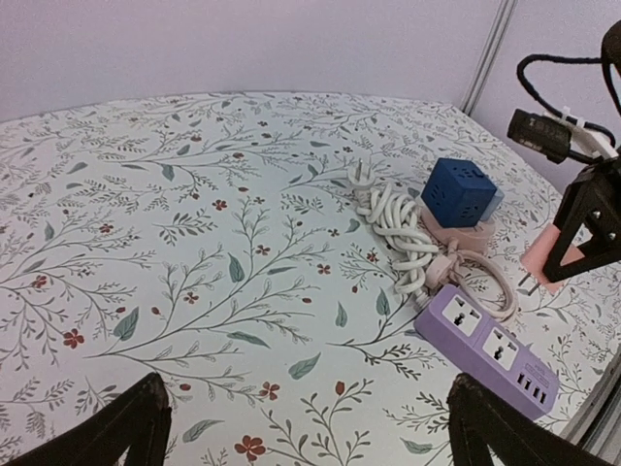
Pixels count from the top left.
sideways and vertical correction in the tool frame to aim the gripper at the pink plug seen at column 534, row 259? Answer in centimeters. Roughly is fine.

18 right, then 3 down

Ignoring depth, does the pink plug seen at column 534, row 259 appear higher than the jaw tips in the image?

yes

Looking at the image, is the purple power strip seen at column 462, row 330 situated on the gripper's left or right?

right

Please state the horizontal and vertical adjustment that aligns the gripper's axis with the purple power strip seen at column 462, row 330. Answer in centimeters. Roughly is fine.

13 right, then 10 down

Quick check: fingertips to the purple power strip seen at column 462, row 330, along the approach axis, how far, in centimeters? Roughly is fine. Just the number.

13

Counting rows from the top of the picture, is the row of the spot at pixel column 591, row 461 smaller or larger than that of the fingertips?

larger

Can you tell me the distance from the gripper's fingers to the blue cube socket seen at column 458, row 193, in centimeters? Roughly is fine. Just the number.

30

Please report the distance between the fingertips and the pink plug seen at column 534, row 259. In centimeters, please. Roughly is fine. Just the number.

22

